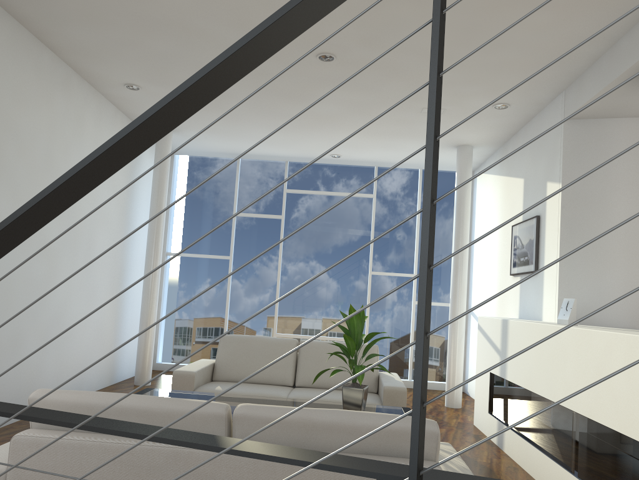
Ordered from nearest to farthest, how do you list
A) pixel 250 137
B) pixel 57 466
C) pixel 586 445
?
pixel 57 466
pixel 586 445
pixel 250 137

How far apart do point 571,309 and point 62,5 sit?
10.8 feet

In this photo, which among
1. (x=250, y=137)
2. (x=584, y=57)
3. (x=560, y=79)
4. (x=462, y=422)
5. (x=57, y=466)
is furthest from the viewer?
(x=250, y=137)

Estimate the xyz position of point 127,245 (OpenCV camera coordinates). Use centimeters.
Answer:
(-179, -8, 516)

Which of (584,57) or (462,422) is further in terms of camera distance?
(462,422)

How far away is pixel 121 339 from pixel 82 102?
7.20 ft

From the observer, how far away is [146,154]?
5.52 m

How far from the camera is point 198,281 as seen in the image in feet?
20.2

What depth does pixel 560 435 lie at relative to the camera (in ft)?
9.11

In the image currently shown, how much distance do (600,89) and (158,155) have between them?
374cm

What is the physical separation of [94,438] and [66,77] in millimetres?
3047

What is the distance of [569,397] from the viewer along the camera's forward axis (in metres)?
0.51

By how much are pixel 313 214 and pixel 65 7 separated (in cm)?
354

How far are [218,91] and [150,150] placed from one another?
525 centimetres

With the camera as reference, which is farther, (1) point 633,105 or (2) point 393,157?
(2) point 393,157

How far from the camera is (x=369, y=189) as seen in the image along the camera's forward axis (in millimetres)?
6205

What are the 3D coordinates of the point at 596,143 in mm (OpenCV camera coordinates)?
(1820, -729, 3638)

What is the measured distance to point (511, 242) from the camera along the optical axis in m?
4.59

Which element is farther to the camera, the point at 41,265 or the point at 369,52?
the point at 41,265

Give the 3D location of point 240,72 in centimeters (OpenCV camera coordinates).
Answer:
(-9, -22, 66)

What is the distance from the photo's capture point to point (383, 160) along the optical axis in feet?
19.3

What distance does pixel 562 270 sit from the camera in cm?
363

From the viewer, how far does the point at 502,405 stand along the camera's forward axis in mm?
3695
